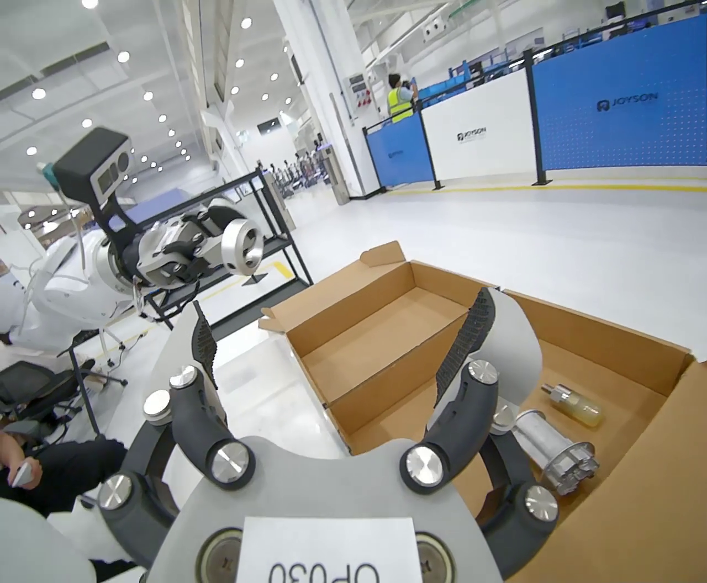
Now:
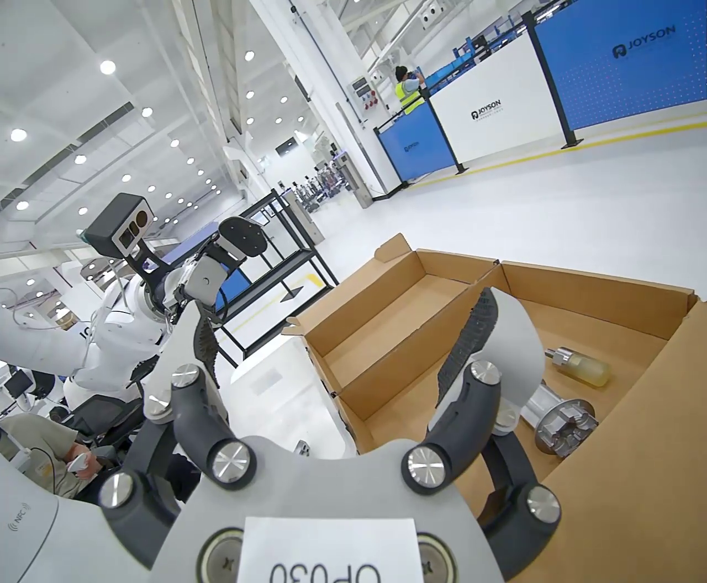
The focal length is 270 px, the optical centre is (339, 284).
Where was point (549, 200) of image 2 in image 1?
[517, 230]
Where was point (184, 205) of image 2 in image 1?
[147, 165]
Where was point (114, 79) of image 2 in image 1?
[95, 14]
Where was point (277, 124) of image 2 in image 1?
[263, 100]
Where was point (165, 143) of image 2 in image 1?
[138, 94]
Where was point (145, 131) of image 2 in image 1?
[117, 76]
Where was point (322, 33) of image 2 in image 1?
[329, 19]
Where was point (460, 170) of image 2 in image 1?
[437, 186]
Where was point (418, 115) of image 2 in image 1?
[407, 125]
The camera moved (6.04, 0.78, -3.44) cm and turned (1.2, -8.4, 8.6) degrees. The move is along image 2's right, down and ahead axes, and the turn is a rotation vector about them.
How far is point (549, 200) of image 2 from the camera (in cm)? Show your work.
In image 1: (517, 230)
Lens distortion: too large to triangulate
Depth ~ 180.9 cm
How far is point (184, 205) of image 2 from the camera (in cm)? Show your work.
In image 1: (147, 165)
Lens distortion: small
Corrected for the turn = (147, 165) rotated by (-1.2, 8.4, -8.6) degrees = (189, 206)
Parallax in x = 189 - 184 = 5 px, too small to triangulate
Depth ~ 584.4 cm
